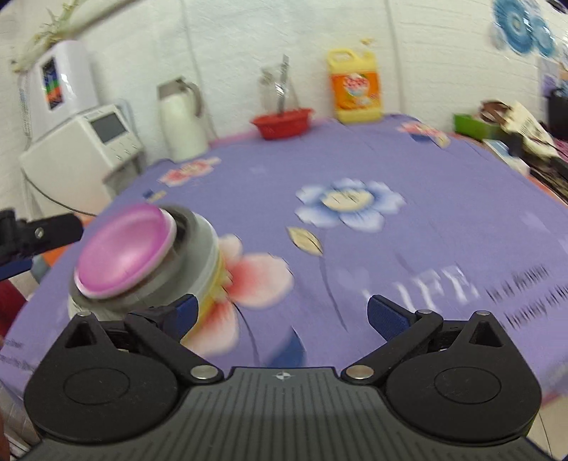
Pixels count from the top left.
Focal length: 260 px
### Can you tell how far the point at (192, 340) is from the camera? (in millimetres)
around 191 millimetres

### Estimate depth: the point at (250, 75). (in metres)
around 0.734 metres

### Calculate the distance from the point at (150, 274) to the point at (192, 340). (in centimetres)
around 6.4 centimetres

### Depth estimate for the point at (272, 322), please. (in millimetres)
around 196 millimetres

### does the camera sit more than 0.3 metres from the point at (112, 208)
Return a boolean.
true

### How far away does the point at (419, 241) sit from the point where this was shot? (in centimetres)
around 23.8 centimetres

